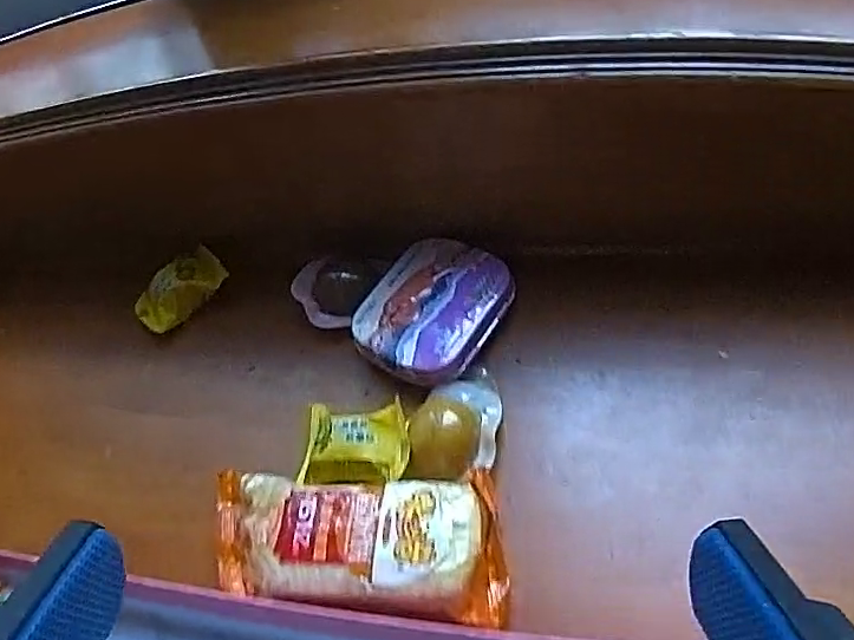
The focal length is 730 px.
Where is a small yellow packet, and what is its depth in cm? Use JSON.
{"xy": [187, 282], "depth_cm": 32.2}
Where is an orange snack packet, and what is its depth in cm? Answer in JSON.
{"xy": [404, 549], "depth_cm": 21.7}
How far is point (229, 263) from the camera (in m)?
0.345
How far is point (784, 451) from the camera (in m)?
0.229
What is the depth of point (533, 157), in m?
0.265
